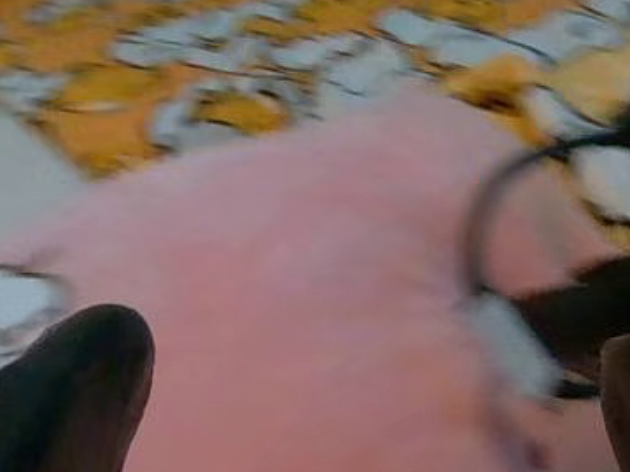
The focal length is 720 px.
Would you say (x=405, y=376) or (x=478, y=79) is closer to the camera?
(x=405, y=376)

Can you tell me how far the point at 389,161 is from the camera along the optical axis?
0.319 m

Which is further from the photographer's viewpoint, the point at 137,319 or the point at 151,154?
the point at 151,154

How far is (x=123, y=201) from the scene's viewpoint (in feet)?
1.005

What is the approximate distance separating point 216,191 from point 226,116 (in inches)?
15.19

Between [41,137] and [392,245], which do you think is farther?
[41,137]

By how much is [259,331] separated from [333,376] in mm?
31

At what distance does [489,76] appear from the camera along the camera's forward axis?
551mm

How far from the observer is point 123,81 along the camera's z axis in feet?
2.618

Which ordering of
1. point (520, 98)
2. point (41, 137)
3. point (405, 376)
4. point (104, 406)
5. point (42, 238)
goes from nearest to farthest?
point (104, 406) < point (405, 376) < point (42, 238) < point (520, 98) < point (41, 137)

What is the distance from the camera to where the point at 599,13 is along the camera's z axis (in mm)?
785

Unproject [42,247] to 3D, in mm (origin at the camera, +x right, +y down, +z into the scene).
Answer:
(-112, 5, 292)

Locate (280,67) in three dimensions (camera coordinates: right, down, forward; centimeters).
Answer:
(-3.7, -17.9, 76.7)

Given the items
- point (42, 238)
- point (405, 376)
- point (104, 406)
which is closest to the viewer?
point (104, 406)

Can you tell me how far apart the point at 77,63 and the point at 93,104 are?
141 millimetres

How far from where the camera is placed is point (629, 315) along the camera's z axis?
0.855ft

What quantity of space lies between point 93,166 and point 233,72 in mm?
204

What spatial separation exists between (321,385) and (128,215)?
11.8 centimetres

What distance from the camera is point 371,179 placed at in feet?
1.007

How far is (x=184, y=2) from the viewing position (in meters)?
1.023

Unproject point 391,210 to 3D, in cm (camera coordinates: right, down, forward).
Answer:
(3.1, -1.0, 29.1)

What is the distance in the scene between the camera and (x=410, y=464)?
221 mm

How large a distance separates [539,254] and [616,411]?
0.608 ft
